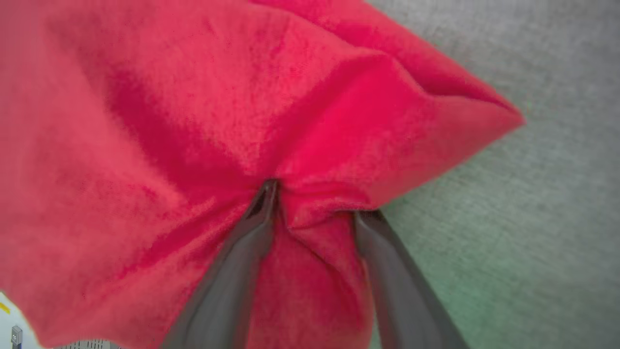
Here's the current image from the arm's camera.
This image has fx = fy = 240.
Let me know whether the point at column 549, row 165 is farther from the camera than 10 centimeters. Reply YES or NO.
NO
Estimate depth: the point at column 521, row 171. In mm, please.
Its depth is about 70 millimeters.
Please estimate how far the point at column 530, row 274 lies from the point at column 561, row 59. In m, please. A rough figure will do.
Roughly 0.07 meters in a straight line.
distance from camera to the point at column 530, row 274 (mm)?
Somewhere near 73 millimeters.
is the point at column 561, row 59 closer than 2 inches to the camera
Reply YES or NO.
NO
